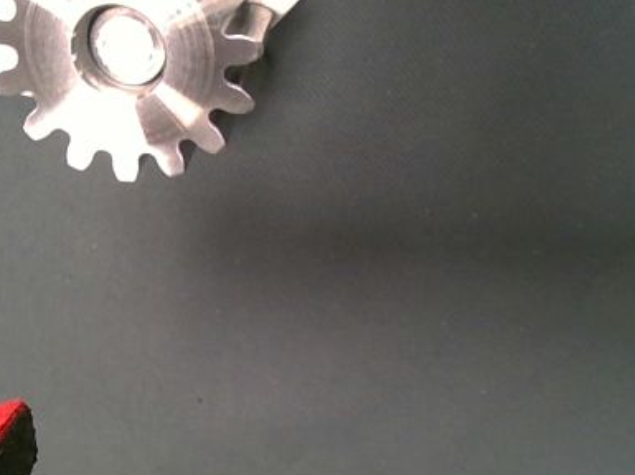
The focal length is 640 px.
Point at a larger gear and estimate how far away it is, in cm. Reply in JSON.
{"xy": [122, 50], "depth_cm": 12.1}
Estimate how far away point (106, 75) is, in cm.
12.3
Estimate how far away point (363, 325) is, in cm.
18.6
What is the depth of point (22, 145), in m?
0.16
